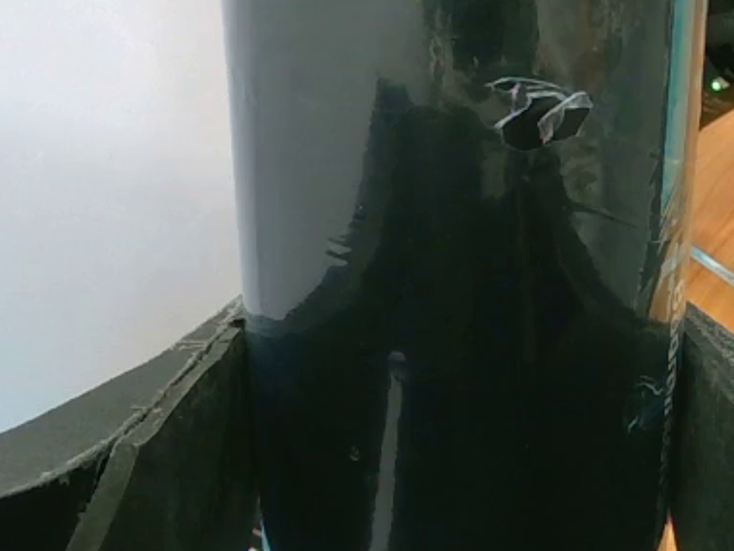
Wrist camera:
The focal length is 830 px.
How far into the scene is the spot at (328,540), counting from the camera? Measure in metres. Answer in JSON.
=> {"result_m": 0.116}
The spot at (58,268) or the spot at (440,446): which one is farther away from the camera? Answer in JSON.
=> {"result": "spot at (58,268)"}
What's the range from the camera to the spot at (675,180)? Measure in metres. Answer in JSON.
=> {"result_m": 0.099}
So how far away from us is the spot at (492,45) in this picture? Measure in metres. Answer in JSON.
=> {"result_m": 0.085}
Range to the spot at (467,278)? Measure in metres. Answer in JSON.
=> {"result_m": 0.094}
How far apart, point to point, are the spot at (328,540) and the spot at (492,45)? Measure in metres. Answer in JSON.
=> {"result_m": 0.069}
